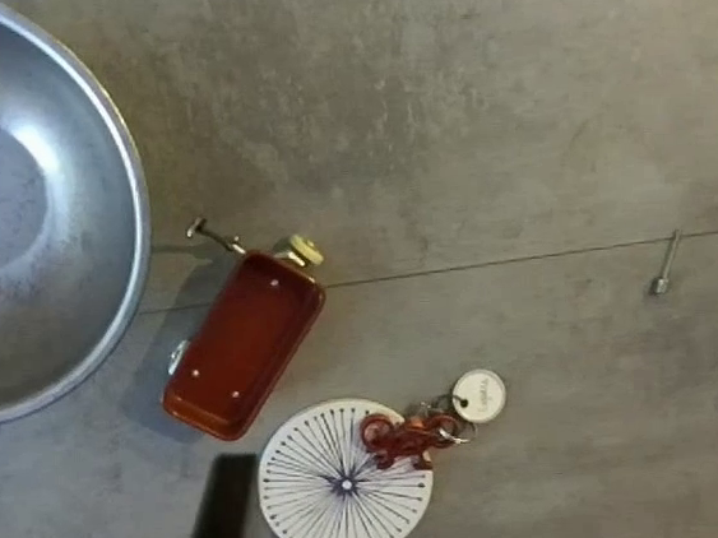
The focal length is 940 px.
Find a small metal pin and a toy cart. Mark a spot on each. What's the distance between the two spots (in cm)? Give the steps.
Small metal pin: at (662, 279), depth ≈ 54.3 cm
Toy cart: at (244, 346), depth ≈ 49.9 cm
Gap in the image plane ≈ 24.2 cm
Depth gap = 54.3 − 49.9 = 4.4 cm
Straight-line distance = √(gap in the image plane² + depth gap²) = √(24.2² + 4.4²) = 24.6 cm
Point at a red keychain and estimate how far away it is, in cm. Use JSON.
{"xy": [403, 439], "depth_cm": 54.2}
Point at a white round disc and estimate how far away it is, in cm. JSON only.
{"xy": [328, 515], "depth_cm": 56.3}
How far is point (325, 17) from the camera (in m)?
0.479
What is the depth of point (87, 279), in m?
0.487
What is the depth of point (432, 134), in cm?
50.3
